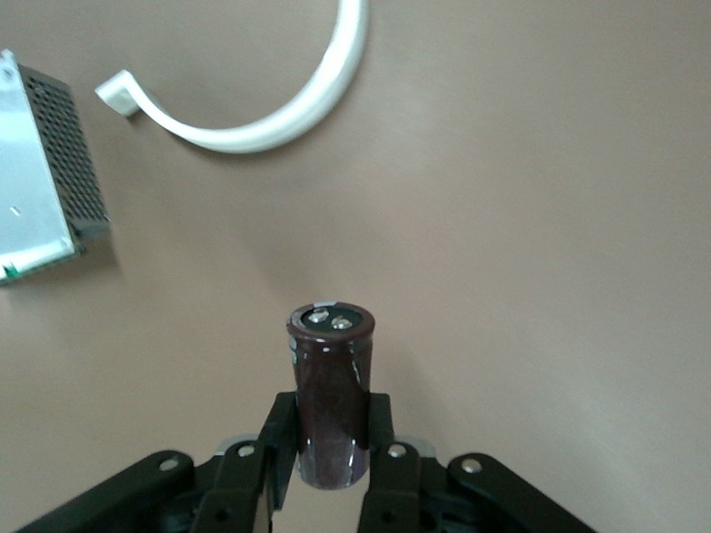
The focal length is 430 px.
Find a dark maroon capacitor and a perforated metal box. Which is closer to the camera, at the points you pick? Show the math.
Dark maroon capacitor: at (329, 390), depth ≈ 13.4 cm
Perforated metal box: at (39, 177), depth ≈ 26.4 cm
Depths: 13.4 < 26.4
Closer: dark maroon capacitor
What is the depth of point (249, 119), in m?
0.278
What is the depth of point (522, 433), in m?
0.260
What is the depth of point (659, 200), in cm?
24.0
